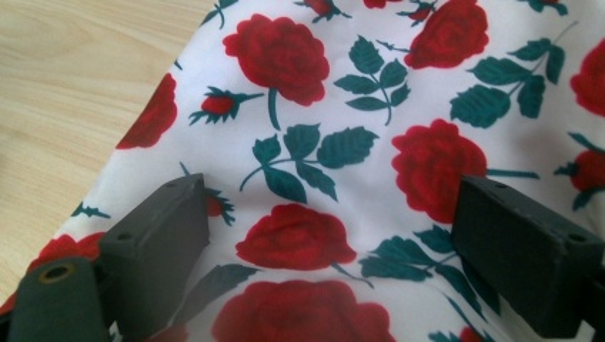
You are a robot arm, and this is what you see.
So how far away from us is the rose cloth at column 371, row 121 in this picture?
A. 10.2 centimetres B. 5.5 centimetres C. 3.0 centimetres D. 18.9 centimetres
A.
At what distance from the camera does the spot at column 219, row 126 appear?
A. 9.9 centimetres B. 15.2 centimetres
A.
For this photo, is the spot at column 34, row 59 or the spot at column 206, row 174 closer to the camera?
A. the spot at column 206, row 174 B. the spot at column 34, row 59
A.
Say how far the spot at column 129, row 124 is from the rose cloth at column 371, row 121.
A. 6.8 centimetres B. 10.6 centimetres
B.
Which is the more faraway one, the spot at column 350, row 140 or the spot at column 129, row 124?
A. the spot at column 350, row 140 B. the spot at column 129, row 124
B.
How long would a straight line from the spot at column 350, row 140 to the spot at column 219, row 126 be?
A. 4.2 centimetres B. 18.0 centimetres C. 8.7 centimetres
A.
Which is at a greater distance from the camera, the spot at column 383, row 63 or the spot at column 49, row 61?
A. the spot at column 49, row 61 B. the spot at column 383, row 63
A.
